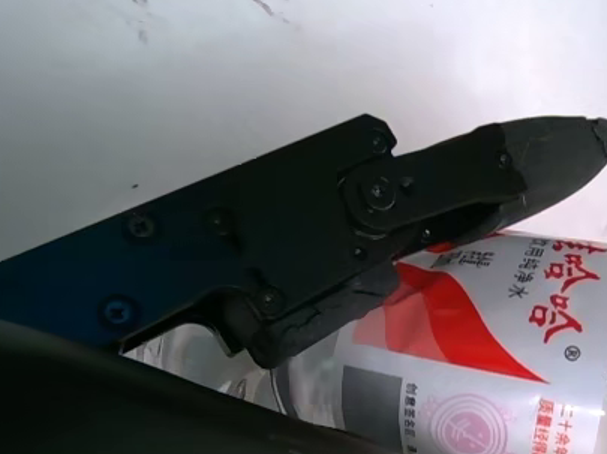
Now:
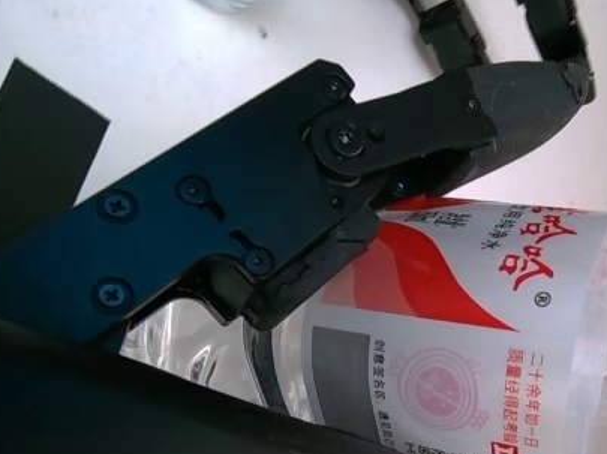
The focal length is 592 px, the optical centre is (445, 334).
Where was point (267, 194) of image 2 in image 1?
moved
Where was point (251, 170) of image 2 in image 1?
moved
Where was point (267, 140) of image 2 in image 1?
moved
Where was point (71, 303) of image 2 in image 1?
on the gripper
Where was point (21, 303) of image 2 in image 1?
on the gripper
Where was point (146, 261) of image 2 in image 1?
on the gripper
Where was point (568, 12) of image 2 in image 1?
out of view
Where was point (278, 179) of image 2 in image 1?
moved
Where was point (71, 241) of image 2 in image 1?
on the gripper
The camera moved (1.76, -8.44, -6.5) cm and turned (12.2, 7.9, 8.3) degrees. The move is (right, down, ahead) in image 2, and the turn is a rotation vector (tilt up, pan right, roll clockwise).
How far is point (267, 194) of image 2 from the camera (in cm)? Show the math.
Match in image 1: it moved, so can't triangulate
Depth by eye ≈ 7.8 cm
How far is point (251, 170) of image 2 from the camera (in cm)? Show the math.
Match in image 1: it moved, so can't triangulate
Depth by eye ≈ 7.7 cm
